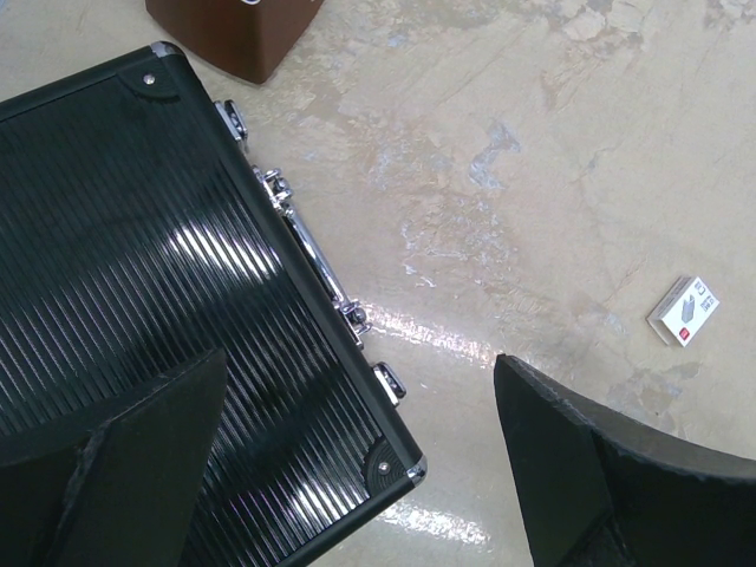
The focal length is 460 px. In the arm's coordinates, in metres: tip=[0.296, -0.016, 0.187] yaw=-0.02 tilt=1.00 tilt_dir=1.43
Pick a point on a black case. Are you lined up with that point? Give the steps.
Black case: at (148, 251)
Where the gripper would land if lowered vertically: (329, 359)
Error right in the picture ≈ -0.098 m
Error up in the picture ≈ 0.057 m
Picture right, in the arm's axes = (cos(yaw), sin(yaw)) = (cos(-0.02), sin(-0.02)) = (1.000, -0.020)
Picture up, in the arm's axes = (-sin(yaw), cos(yaw)) = (0.020, 1.000)
Move = error right * picture right + error up * picture up = -0.098 * (1.000, -0.020) + 0.057 * (0.020, 1.000) = (-0.097, 0.059) m
Goal = tip + move = (0.296, -0.016) + (-0.097, 0.059) = (0.199, 0.043) m
Distance to move = sqrt((-0.097)^2 + 0.059^2) = 0.114 m
Lined up (within 0.02 m)? 0.114 >= 0.02, so no
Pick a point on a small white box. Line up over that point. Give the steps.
Small white box: at (680, 313)
Where the gripper would land if lowered vertically: (329, 359)
Error right in the picture ≈ 0.282 m
Error up in the picture ≈ 0.036 m
Picture right, in the arm's axes = (cos(yaw), sin(yaw)) = (cos(-0.02), sin(-0.02)) = (1.000, -0.020)
Picture up, in the arm's axes = (-sin(yaw), cos(yaw)) = (0.020, 1.000)
Move = error right * picture right + error up * picture up = 0.282 * (1.000, -0.020) + 0.036 * (0.020, 1.000) = (0.283, 0.030) m
Goal = tip + move = (0.296, -0.016) + (0.283, 0.030) = (0.579, 0.014) m
Distance to move = sqrt(0.283^2 + 0.030^2) = 0.285 m
Already lined up (within 0.02 m)? 0.285 >= 0.02, so no
